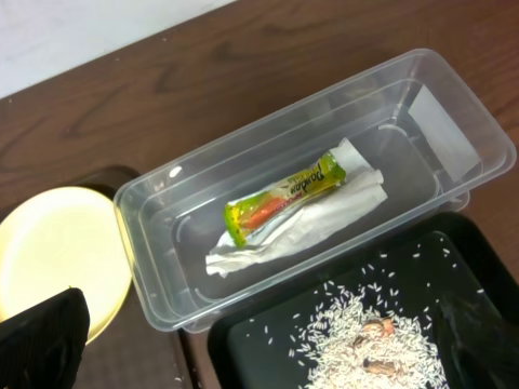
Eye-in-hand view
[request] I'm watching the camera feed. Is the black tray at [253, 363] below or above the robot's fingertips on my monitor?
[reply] Below
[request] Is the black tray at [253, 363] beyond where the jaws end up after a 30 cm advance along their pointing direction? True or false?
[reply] False
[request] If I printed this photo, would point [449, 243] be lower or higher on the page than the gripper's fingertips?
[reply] Higher
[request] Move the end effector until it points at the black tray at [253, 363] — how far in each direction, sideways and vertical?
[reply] 0.4 cm left, then 22.1 cm down
